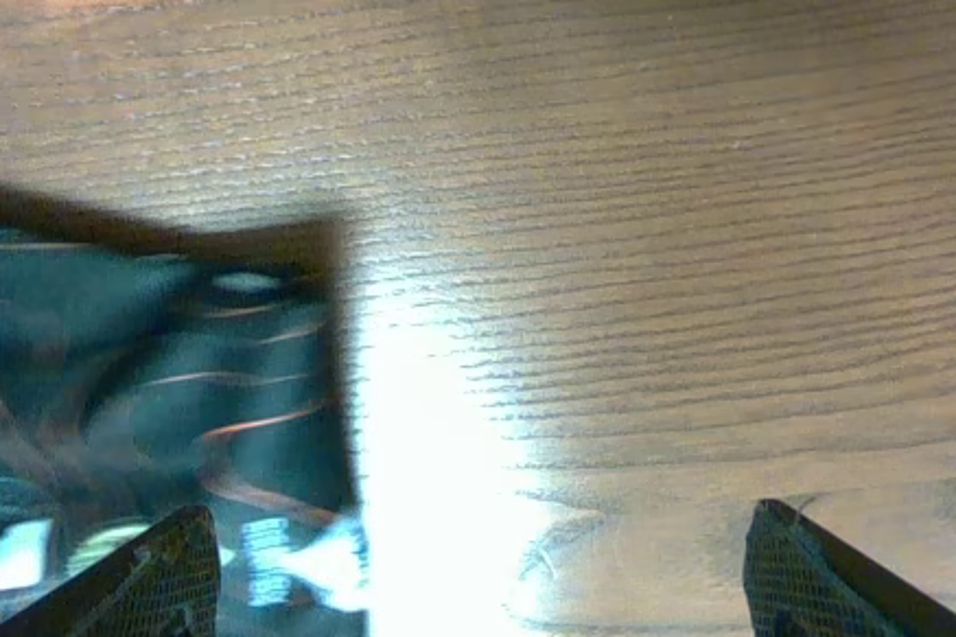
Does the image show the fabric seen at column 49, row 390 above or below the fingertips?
above
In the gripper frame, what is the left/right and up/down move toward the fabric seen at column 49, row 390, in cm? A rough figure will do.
13 cm left / 5 cm down
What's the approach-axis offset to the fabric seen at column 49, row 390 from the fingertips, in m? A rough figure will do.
about 0.12 m
